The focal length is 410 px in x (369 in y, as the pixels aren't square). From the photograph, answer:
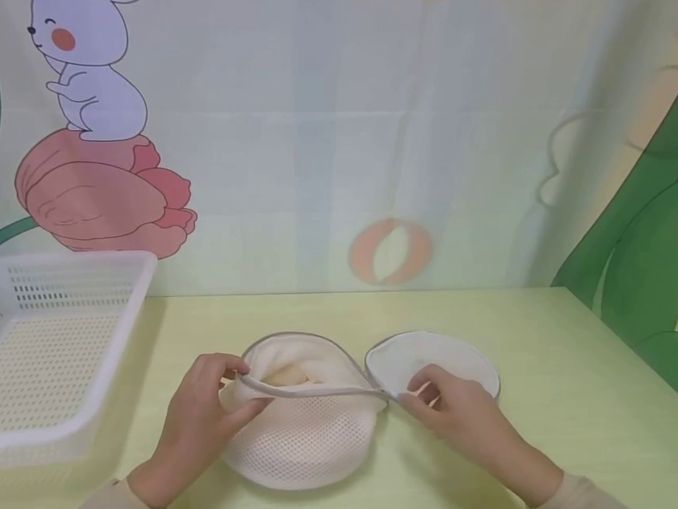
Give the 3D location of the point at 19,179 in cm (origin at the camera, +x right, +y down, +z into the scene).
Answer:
(-43.0, -11.3, 53.3)

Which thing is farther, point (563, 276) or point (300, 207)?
point (563, 276)

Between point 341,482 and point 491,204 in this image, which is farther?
point 491,204

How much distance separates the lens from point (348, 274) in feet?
2.312

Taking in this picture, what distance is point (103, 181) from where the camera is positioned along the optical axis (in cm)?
55.3

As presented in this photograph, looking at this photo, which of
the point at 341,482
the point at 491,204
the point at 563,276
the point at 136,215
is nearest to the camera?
the point at 341,482

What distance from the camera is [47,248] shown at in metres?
0.599

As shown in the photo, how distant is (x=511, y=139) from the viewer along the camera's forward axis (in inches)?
23.74

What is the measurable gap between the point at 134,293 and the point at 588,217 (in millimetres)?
703

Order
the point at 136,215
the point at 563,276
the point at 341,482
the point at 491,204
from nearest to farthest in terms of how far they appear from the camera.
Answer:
the point at 341,482 < the point at 136,215 < the point at 491,204 < the point at 563,276

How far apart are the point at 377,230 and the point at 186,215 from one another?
298 millimetres

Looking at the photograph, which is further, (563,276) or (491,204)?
(563,276)

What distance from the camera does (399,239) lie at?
2.244 feet

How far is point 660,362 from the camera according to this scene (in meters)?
0.587

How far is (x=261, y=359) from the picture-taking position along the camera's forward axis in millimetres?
449

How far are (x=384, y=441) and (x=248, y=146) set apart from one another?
1.463 ft

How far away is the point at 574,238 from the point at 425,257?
257 mm

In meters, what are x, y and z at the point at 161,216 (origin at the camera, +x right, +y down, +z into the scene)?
(-0.264, -0.062, 0.597)

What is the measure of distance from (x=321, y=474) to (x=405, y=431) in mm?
126

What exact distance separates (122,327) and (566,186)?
66.7 centimetres

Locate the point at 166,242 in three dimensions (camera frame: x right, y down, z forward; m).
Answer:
(-0.267, -0.021, 0.621)

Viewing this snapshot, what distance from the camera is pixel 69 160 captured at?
0.532 m

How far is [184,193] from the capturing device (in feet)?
1.893
